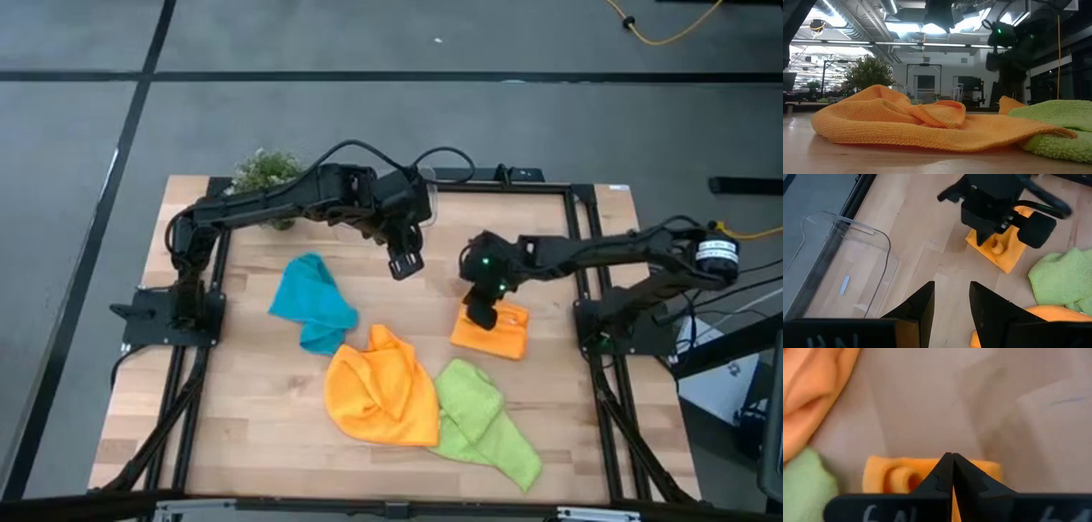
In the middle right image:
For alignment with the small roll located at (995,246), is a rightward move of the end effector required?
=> Yes.
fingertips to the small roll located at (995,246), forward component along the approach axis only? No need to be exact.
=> The small roll located at (995,246) is 24 centimeters ahead.
